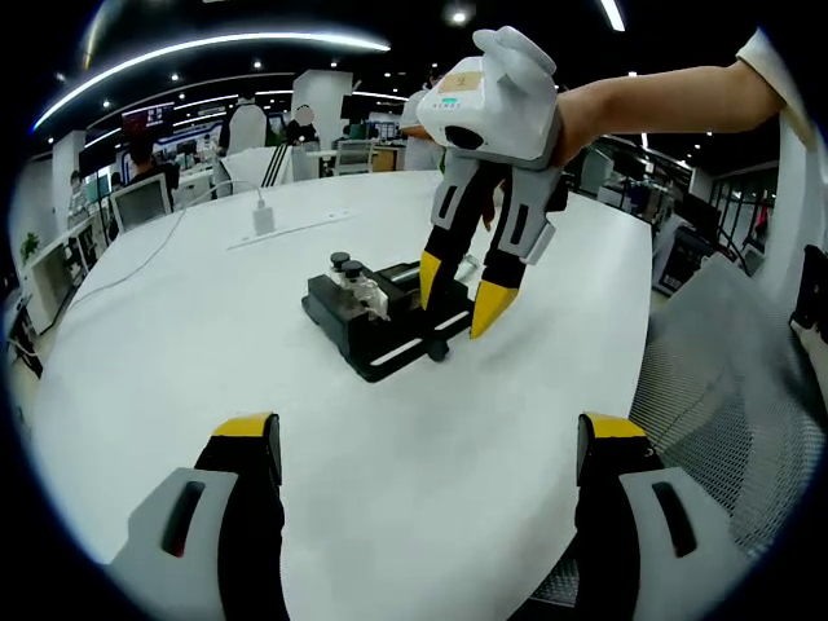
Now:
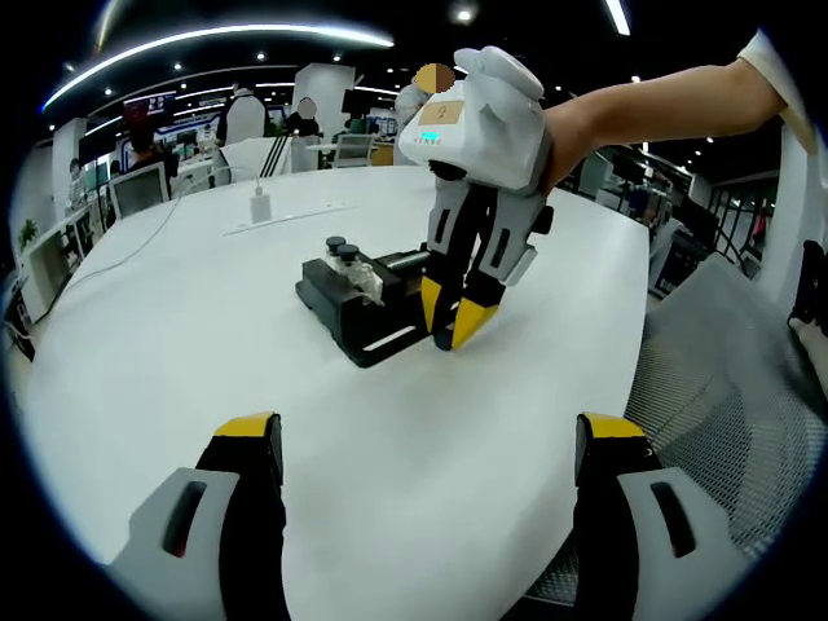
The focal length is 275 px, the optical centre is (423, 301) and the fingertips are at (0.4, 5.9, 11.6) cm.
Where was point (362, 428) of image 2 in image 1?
[370, 441]
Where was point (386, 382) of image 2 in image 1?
[393, 395]
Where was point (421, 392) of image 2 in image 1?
[428, 404]
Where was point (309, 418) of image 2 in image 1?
[315, 431]
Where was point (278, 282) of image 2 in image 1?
[283, 297]
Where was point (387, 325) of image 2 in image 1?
[394, 339]
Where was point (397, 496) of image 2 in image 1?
[404, 505]
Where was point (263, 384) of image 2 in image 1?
[268, 397]
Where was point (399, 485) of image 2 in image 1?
[405, 495]
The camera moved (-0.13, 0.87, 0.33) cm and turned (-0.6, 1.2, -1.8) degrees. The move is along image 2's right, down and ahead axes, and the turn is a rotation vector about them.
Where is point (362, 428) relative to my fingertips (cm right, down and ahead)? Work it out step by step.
Same point in image 1: (370, 441)
Lens distortion: too large to triangulate
Estimated depth ~ 15.6 cm
Right of the camera ~ -3.8 cm
Down from the camera ~ 8.0 cm
Offset = (right, down, depth) - fingertips = (-3.8, 8.0, 15.6) - (0.4, 5.9, 11.6) = (-4.2, 2.1, 4.0) cm
If I closed now, would that point be between the fingertips? no
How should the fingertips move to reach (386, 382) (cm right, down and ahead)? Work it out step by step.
Same point in image 1: (393, 395)
Lens distortion: small
Without the rotation = (393, 395) rotated by (0.6, -1.2, 1.8) degrees = (384, 391)
Disparity in y = 391 - 382 = 9 px, too small to triangulate
Estimated depth ~ 19.1 cm
Right of the camera ~ -2.7 cm
Down from the camera ~ 5.8 cm
Offset = (right, down, depth) - fingertips = (-2.7, 5.8, 19.1) - (0.4, 5.9, 11.6) = (-3.1, -0.1, 7.5) cm
If I closed now, would that point be between the fingertips? no
